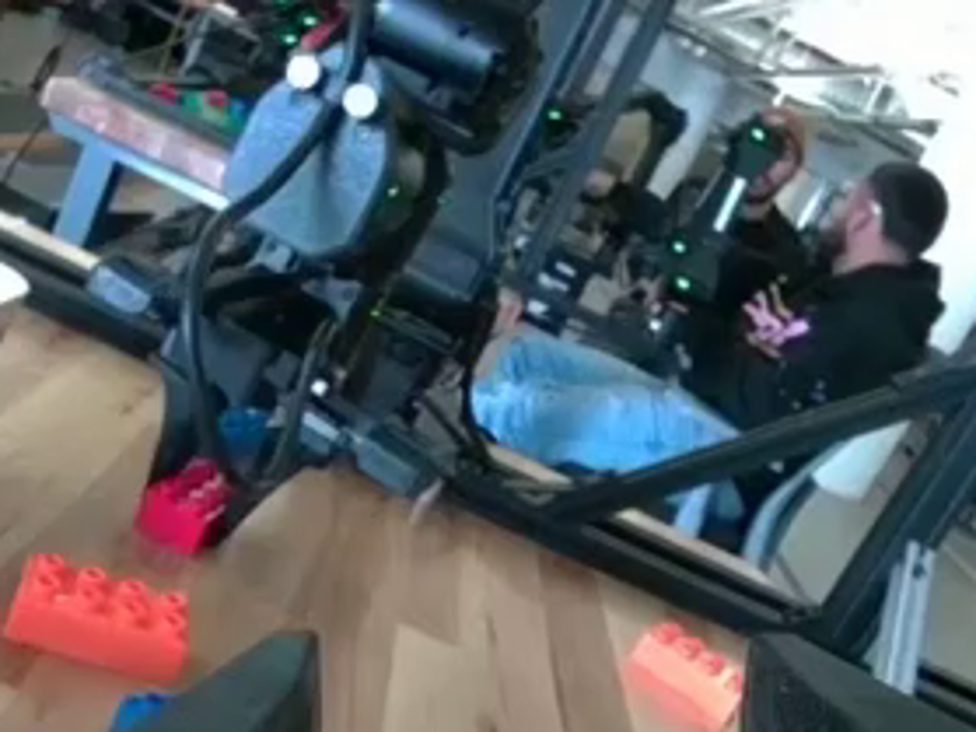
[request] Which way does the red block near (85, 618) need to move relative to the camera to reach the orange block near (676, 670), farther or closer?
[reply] Farther
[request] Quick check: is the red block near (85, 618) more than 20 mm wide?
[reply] Yes
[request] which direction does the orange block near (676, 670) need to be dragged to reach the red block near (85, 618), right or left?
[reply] Left
